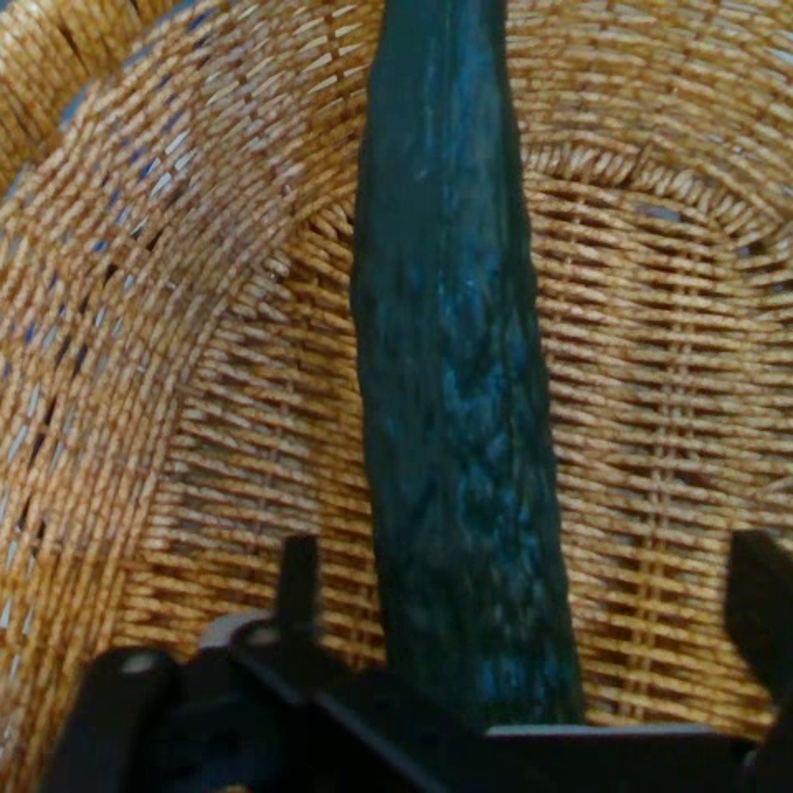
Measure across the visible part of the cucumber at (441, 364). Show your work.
Physical span: about 3.3 cm
Edge pixels: (358, 374), (542, 354)
Apparent span = sqrt((542 - 358)^2 + (374 - 354)^2) = 185 px
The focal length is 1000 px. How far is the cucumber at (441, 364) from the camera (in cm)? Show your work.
Depth = focal length * physical span / apparent span = 1000 * 3.3 / 185 = 17.8 cm
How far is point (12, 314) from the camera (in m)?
0.206
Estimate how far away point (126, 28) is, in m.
0.200
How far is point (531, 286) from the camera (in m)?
0.178
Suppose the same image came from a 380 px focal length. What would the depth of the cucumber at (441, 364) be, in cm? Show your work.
Depth = focal length * physical span / apparent span = 380 * 3.3 / 185 = 6.8 cm
